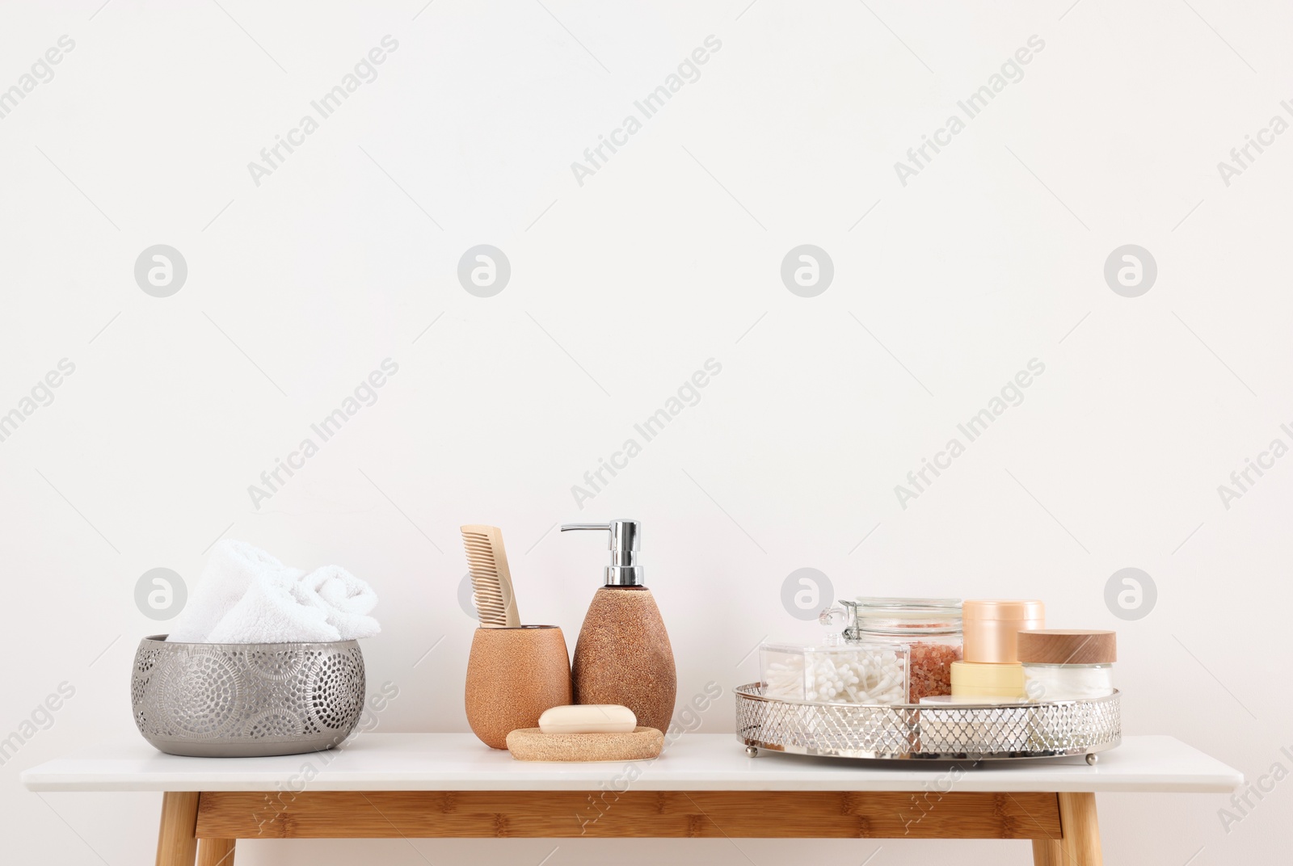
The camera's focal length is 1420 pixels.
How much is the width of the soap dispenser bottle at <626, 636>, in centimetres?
8.2 centimetres.
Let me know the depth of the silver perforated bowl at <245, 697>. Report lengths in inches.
45.0 inches.
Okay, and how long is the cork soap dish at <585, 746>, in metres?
0.125 metres.
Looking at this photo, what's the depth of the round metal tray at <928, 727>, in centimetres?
108.8 centimetres.
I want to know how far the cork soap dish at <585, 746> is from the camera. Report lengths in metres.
1.127 metres.
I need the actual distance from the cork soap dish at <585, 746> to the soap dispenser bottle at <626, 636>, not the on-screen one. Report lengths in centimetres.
13.0 centimetres.
